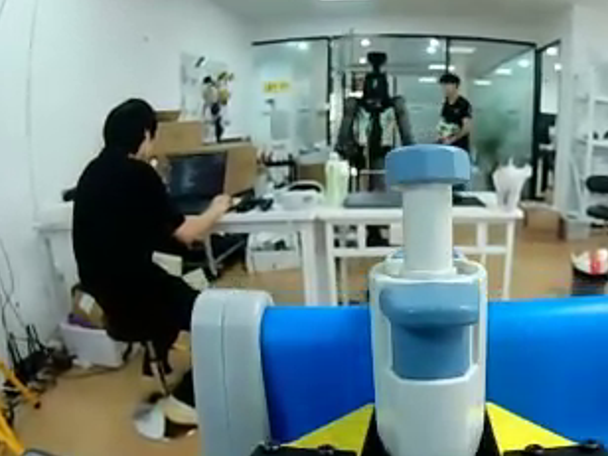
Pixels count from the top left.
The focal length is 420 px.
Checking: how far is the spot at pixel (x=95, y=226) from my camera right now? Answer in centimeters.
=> 132.8
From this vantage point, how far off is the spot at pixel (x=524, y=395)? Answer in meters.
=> 0.102
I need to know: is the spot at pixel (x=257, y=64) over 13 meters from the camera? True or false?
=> false
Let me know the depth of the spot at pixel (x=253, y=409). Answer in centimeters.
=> 10.9
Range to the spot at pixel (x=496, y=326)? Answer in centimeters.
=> 10.7
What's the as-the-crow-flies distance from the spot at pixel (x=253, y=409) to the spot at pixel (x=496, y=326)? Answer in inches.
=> 2.9
